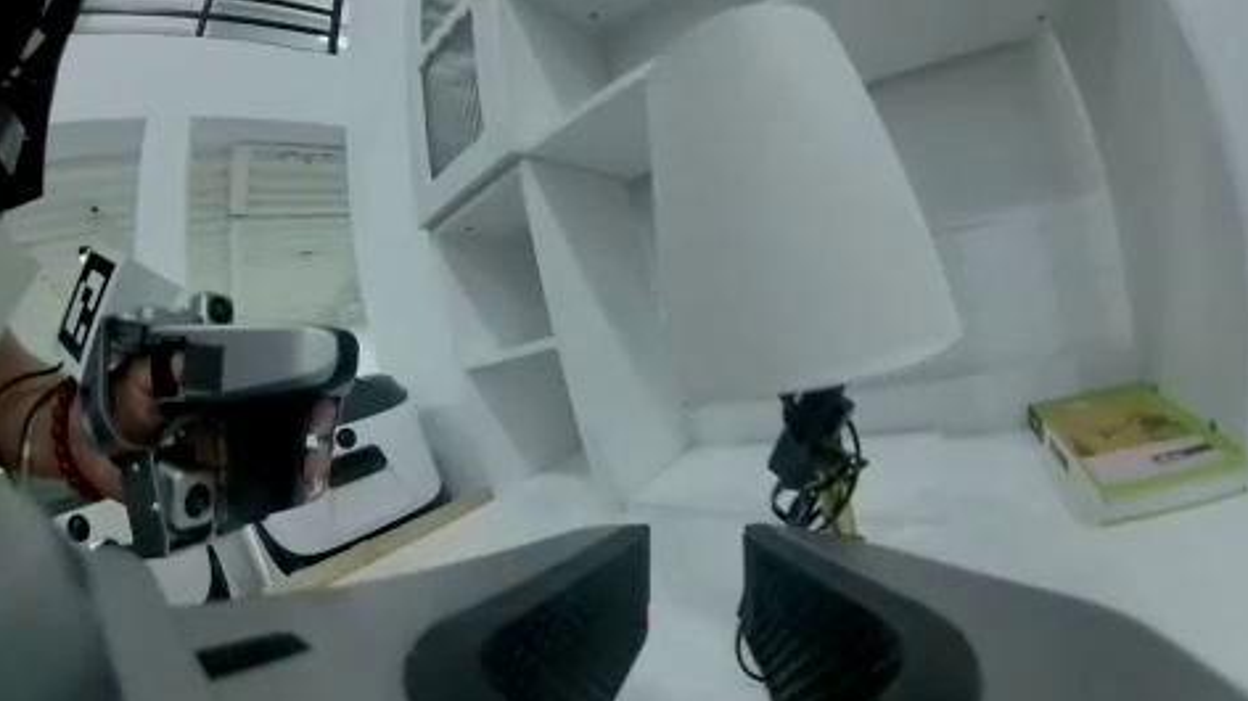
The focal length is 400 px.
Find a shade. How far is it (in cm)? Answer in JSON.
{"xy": [791, 223], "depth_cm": 14.6}
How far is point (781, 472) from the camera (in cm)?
20.3
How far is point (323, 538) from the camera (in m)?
0.695
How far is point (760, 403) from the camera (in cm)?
61.5
